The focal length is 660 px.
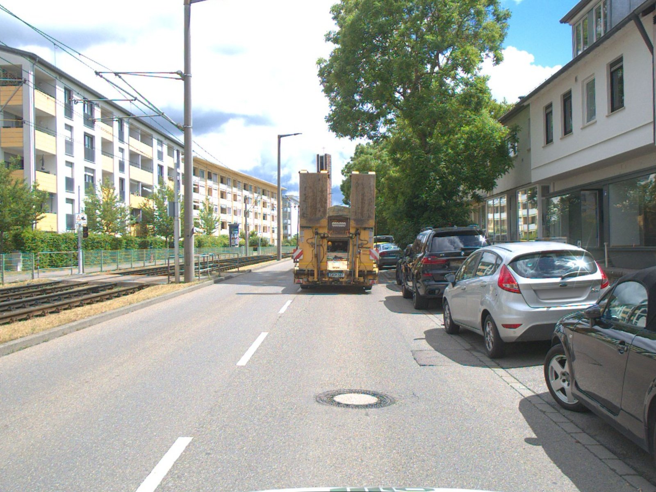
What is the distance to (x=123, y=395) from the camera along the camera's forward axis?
674cm

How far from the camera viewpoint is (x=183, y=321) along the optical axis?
1275 cm

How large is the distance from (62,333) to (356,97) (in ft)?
61.4

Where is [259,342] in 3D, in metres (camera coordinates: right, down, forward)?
(-1.04, 1.40, 10.15)

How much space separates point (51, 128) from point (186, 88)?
3121 centimetres

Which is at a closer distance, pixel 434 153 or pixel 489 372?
pixel 489 372

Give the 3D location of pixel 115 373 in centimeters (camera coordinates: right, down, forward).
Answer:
(-246, 141, 774)

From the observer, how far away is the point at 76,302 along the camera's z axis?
1757cm

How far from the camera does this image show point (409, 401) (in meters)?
6.54

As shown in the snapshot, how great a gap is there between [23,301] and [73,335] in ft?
35.6

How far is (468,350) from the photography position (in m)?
9.52

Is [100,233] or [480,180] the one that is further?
[100,233]

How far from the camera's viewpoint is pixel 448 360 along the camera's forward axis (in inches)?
345

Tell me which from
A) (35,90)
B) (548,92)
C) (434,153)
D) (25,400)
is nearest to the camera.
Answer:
(25,400)

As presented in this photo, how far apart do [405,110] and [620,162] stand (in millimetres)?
8420

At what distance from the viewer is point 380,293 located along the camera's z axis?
19.6m

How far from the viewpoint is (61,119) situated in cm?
5047

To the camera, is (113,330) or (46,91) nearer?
(113,330)

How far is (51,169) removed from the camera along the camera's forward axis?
164ft

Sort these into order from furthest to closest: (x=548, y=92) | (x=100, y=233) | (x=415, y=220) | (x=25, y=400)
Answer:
(x=100, y=233), (x=415, y=220), (x=548, y=92), (x=25, y=400)

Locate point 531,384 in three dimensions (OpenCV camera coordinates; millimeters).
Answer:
(2241, 1458, 7250)

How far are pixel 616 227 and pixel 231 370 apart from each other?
589 inches

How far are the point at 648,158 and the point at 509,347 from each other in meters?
12.1
